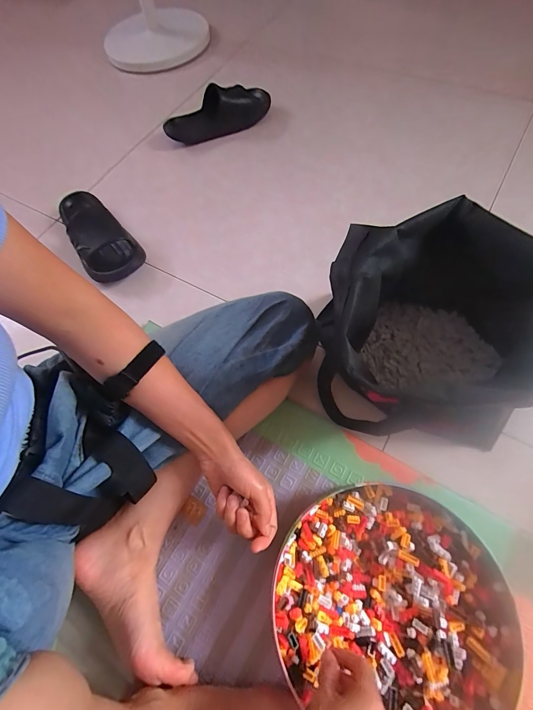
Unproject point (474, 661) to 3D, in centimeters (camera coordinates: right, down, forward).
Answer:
(21.4, 31.6, 33.6)

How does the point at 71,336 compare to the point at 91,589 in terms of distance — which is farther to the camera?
the point at 91,589

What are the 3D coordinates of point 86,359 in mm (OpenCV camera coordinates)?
(-188, 5, 341)

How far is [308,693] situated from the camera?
1.096 ft

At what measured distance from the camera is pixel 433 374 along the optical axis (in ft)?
1.489

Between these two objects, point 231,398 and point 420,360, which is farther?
point 420,360

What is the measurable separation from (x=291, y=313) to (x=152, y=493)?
288 mm

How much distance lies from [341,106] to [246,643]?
3.748 ft

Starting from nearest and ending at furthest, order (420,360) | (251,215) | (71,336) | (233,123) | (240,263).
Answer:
(71,336) → (420,360) → (240,263) → (251,215) → (233,123)

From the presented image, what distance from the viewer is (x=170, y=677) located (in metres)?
0.335

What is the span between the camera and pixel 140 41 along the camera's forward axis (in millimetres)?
1068

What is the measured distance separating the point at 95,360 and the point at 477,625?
487mm

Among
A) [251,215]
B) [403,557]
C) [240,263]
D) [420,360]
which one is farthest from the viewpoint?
[251,215]

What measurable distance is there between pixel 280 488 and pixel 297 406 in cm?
11.8

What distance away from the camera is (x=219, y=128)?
80.2 centimetres

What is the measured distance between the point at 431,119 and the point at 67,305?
0.957m

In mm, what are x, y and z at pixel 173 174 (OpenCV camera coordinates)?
(-226, -439, 795)

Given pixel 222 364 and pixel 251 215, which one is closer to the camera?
pixel 222 364

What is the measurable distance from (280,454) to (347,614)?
7.65 inches

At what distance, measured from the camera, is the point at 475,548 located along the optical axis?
14.71 inches

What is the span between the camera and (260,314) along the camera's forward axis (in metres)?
0.410

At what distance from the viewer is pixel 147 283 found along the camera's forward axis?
25.24 inches

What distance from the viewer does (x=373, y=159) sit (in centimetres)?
73.2
